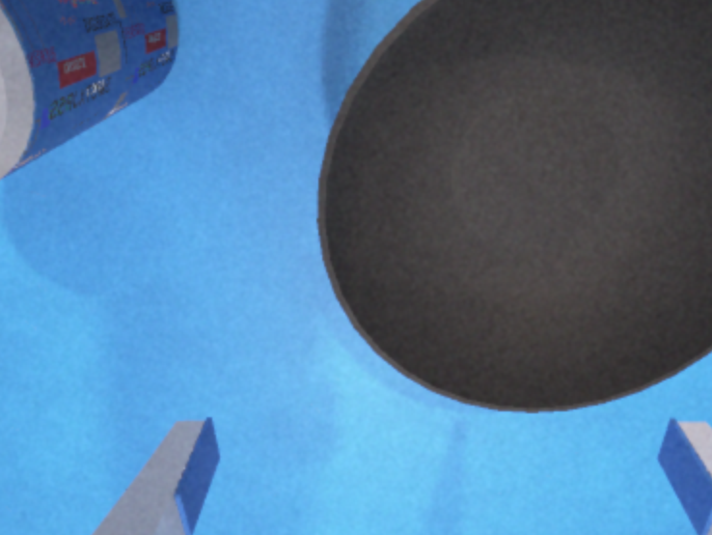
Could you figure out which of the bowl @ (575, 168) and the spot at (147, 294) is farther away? spot at (147, 294)
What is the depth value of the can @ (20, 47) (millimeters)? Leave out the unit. 140
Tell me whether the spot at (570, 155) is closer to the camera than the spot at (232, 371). Yes
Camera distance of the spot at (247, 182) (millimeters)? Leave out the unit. 278
